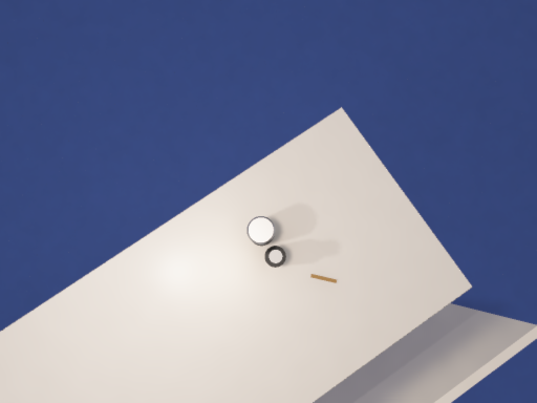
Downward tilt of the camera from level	82°
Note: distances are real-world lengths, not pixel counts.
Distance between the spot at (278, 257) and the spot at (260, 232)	7 cm
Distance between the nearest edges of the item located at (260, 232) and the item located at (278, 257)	1 cm
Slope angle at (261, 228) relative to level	0°
